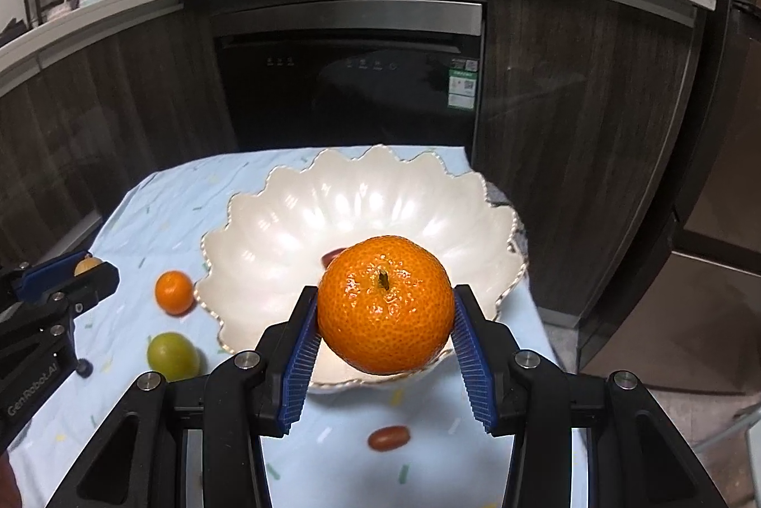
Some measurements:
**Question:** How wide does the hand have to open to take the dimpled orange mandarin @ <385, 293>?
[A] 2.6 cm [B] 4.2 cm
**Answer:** [B]

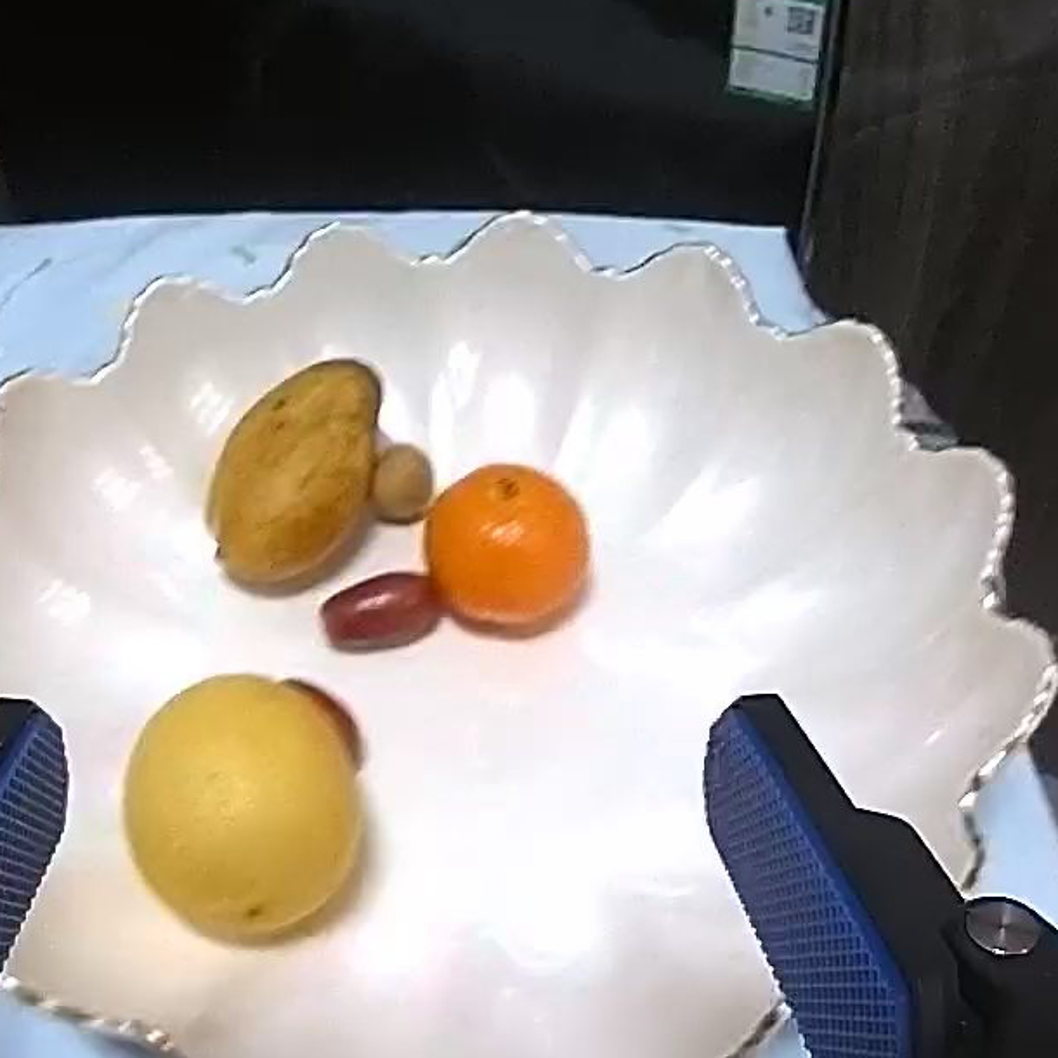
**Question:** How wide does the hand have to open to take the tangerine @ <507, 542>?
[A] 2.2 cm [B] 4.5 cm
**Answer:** [B]

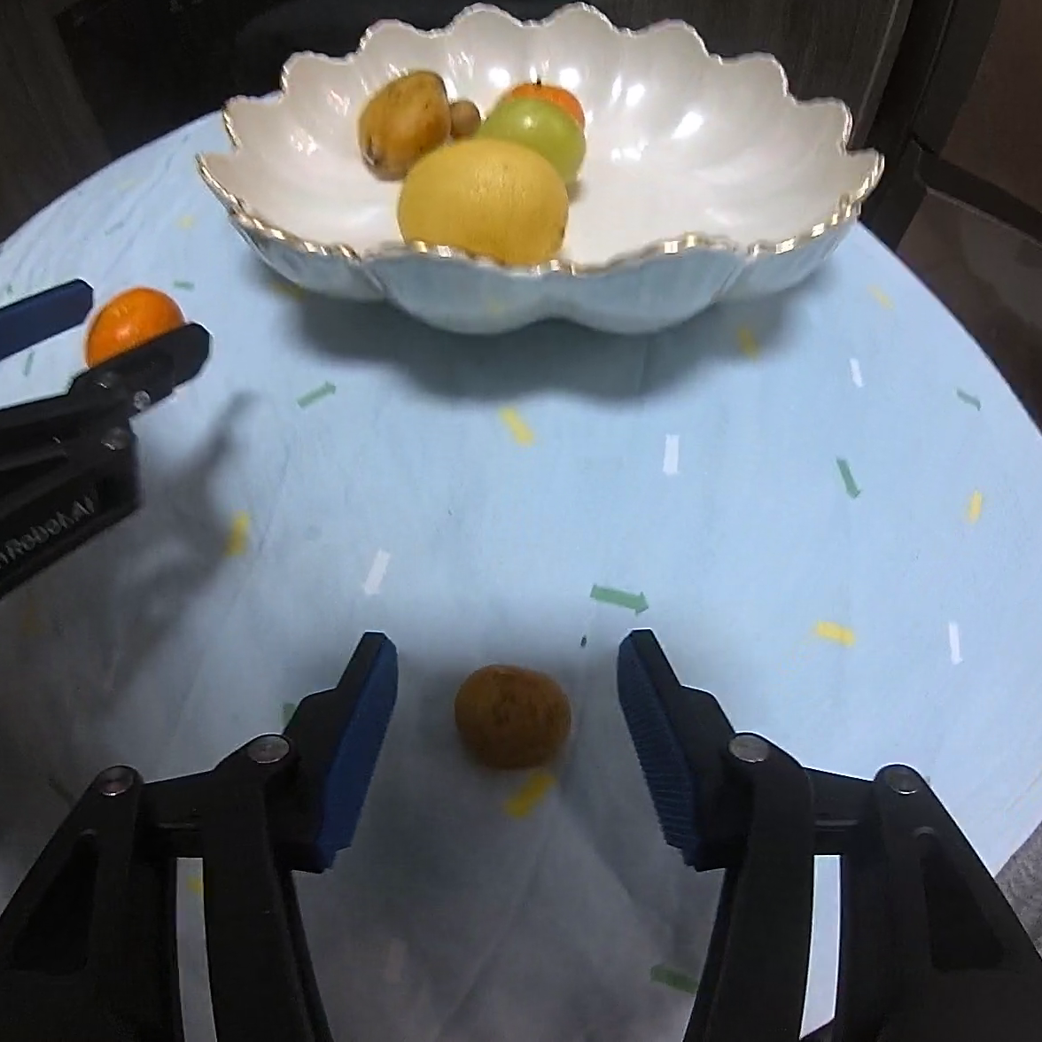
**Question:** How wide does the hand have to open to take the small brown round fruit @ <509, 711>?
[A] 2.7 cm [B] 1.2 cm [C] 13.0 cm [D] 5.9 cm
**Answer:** [A]

